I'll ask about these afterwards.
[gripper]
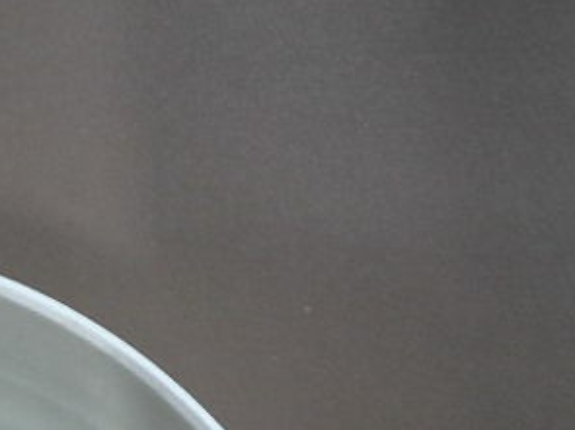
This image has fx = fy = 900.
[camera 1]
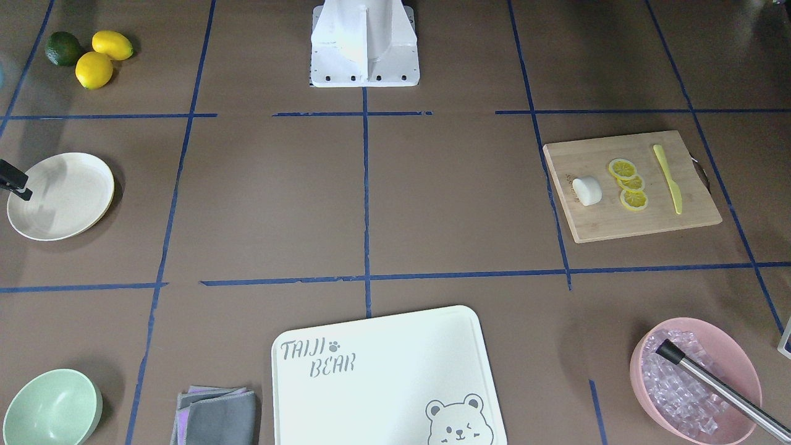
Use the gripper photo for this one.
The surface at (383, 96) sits 7 inches from the camera.
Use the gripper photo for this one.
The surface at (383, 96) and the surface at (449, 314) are 2 inches apart.
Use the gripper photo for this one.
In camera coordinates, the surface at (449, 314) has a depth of 7 inches.
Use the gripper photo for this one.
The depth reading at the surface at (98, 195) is 7 inches.
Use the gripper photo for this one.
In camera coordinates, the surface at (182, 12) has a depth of 7 inches.
